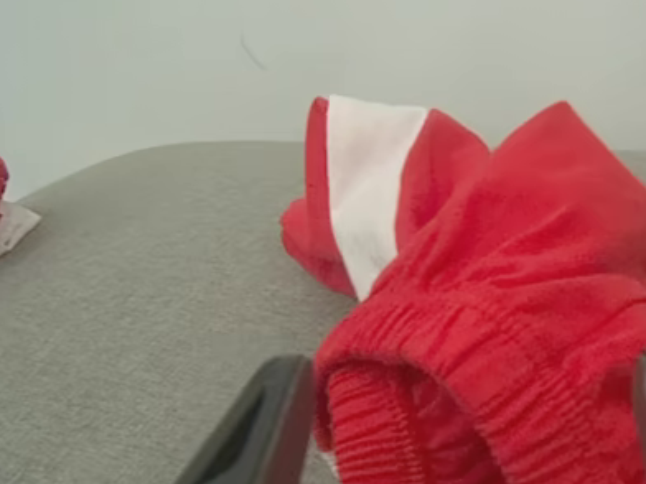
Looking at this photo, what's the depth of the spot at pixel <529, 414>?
134 millimetres

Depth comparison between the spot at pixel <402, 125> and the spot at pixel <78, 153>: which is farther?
the spot at pixel <78, 153>

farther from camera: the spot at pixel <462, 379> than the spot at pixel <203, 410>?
no

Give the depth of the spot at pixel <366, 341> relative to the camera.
157 millimetres

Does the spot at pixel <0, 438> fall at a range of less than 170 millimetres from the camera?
no

